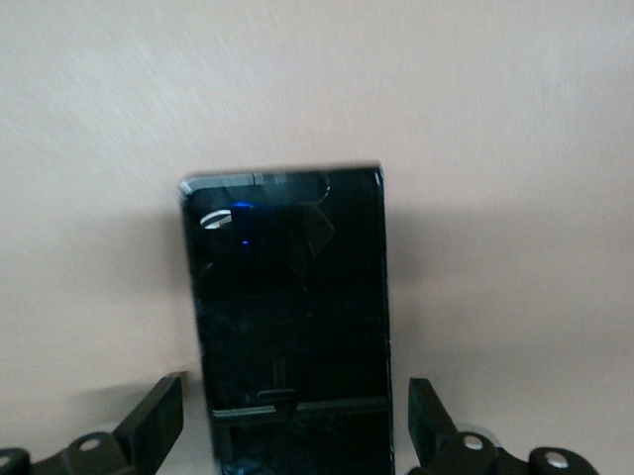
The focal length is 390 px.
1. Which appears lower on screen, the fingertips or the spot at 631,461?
The spot at 631,461 is lower in the image.
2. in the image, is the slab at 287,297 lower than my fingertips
No.
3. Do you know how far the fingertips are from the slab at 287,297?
0.046 meters away.
